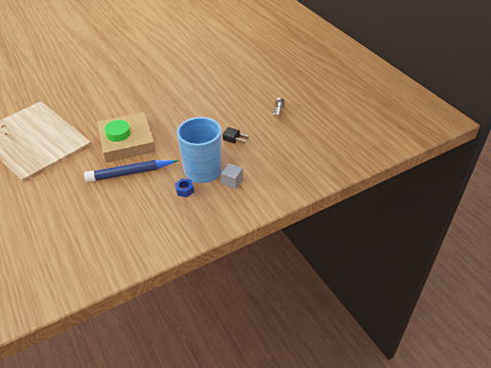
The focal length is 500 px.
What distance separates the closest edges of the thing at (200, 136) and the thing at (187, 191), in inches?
0.3in.
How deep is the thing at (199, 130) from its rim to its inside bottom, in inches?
3.0in.
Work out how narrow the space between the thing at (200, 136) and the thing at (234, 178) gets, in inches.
0.5in.
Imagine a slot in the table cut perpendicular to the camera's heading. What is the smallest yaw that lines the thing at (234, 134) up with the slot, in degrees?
27 degrees.
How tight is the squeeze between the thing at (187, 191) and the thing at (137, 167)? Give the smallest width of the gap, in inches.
1.8in.
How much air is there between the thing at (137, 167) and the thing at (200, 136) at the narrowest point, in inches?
0.4in.
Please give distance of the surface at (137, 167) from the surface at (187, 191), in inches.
3.8in.
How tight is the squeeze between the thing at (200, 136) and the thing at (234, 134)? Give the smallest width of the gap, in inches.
1.8in.
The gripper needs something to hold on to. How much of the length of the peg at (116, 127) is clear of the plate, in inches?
0.6in.
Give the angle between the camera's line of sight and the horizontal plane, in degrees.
45 degrees.
